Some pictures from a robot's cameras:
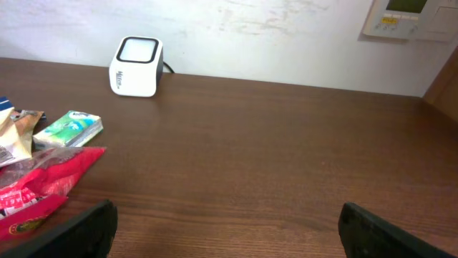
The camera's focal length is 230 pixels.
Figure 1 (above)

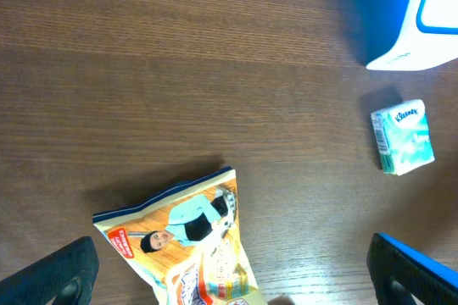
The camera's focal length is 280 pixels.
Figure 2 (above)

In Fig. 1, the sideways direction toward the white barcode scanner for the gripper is left.
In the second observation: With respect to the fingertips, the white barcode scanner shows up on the right side of the frame.
